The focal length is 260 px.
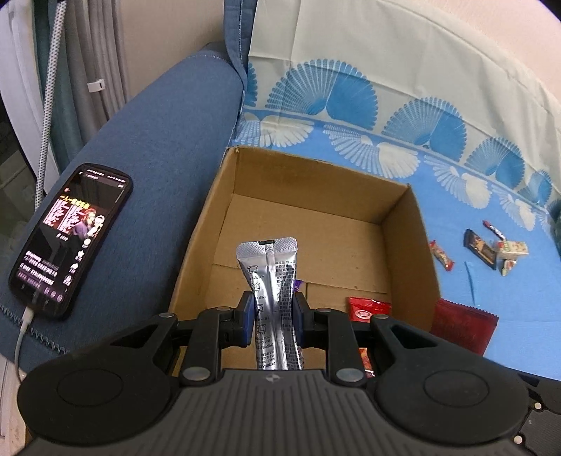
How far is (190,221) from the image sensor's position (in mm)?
306

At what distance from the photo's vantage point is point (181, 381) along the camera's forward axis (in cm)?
5.6

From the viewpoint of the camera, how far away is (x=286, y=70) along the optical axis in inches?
19.95

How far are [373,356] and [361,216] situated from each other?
37.1cm

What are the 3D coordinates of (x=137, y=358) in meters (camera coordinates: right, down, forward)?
(-0.039, 0.035, 0.061)

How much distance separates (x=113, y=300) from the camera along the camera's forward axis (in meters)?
0.192

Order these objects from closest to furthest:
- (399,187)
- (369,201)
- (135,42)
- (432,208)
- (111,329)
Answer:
1. (111,329)
2. (399,187)
3. (369,201)
4. (432,208)
5. (135,42)

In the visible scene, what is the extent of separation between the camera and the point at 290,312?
147 mm

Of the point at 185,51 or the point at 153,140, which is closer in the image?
the point at 153,140

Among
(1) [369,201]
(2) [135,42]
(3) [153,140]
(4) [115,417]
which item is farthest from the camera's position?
(2) [135,42]

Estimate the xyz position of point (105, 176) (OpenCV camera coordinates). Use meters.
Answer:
(-0.177, -0.061, 0.227)

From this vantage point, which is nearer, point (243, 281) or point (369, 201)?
point (243, 281)

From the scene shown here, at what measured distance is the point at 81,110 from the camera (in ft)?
1.703

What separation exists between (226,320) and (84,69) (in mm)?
752

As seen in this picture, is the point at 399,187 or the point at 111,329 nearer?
the point at 111,329

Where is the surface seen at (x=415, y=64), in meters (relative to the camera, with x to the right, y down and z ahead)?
(0.336, -0.407, 0.459)

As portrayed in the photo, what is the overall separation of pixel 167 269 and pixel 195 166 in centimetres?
14.8

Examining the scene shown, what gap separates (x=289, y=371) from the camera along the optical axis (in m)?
0.061

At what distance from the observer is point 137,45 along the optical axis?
0.615 metres

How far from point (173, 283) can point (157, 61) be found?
0.809 m

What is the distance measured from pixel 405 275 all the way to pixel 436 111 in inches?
19.10

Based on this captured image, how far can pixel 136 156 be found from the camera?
0.270m

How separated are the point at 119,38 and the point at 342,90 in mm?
740
